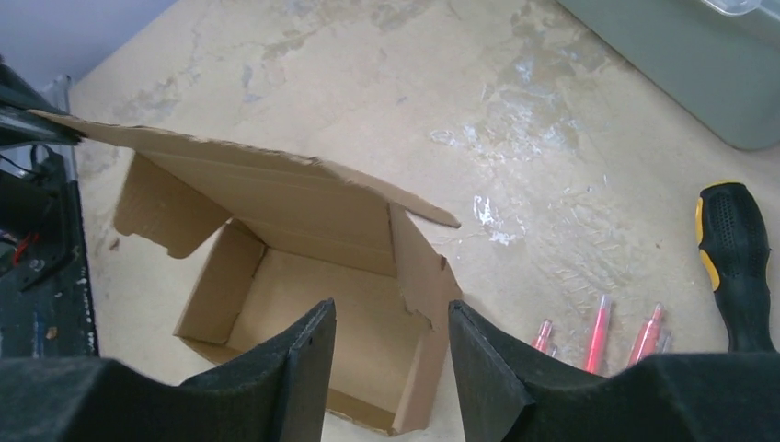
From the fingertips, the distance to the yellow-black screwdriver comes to 0.19 meters.
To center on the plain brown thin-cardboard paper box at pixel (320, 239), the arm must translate left.
